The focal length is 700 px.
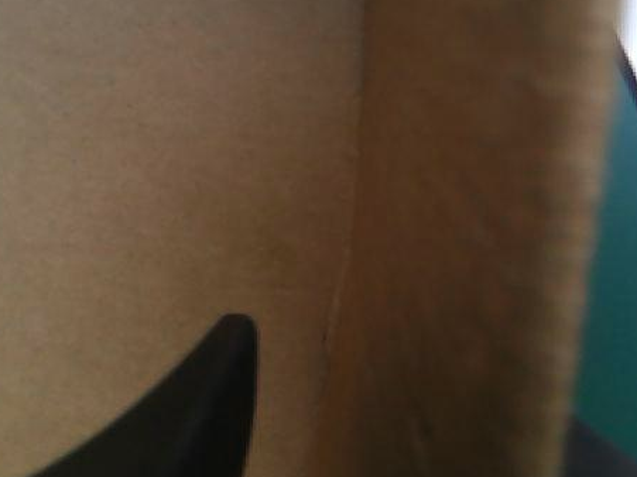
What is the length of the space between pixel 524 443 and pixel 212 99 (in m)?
0.103

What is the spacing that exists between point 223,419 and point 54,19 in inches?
3.95

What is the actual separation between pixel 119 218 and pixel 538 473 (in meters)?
0.117

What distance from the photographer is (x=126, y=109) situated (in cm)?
15.7

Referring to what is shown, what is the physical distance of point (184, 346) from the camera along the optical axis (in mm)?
174

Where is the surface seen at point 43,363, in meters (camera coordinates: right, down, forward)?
(-0.067, 0.030, 0.177)

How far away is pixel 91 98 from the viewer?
0.514 feet

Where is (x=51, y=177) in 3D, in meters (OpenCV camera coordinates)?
(-0.061, -0.014, 0.163)

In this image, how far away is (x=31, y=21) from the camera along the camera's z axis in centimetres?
15.2

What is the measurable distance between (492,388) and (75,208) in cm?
10.9

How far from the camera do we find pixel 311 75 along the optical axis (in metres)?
0.154

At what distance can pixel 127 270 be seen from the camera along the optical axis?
16.9 centimetres

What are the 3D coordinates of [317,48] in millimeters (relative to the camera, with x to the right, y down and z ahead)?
(0, -42, 152)

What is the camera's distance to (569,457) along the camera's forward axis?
3.11 inches

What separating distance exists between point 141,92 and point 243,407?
0.078 meters

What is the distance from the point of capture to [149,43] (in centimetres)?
15.3

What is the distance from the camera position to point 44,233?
16.7 cm
